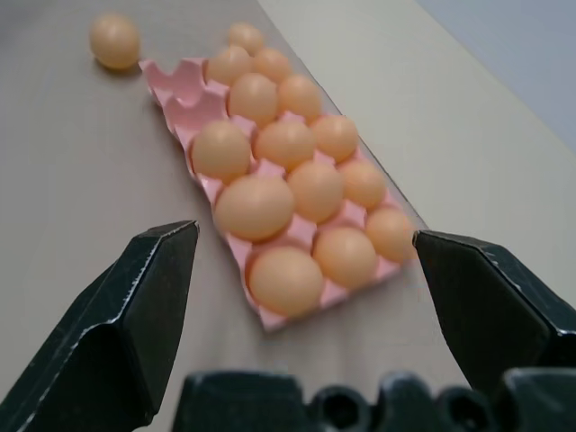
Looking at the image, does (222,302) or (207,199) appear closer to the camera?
(222,302)

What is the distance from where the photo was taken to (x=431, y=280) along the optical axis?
0.10 meters

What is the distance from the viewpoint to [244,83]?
0.28 meters

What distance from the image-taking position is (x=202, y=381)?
47 millimetres

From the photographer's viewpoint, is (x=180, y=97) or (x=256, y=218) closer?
(x=256, y=218)

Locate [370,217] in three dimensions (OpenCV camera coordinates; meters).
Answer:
(0.060, 0.002, 0.248)

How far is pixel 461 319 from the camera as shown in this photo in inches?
3.13

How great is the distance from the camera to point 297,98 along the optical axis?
0.29 meters

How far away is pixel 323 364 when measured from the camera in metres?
0.21

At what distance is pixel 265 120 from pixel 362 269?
0.14m

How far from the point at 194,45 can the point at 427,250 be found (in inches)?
14.17

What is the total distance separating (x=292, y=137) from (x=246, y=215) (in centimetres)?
7.5

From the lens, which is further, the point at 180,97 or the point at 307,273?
the point at 180,97

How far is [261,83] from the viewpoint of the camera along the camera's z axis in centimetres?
27.8

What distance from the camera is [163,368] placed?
0.234 ft

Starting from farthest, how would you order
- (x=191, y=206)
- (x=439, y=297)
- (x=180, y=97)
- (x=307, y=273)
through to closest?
(x=180, y=97) → (x=191, y=206) → (x=307, y=273) → (x=439, y=297)

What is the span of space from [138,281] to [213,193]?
0.16 meters

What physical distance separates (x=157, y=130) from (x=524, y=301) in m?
0.28

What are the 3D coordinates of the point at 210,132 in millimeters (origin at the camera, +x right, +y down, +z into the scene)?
(-47, -53, 228)

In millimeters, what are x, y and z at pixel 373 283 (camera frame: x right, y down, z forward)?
(65, 49, 257)

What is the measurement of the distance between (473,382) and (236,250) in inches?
5.78

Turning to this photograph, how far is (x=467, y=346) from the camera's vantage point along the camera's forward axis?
3.03 inches

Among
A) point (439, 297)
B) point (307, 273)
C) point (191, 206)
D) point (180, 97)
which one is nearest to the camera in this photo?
point (439, 297)
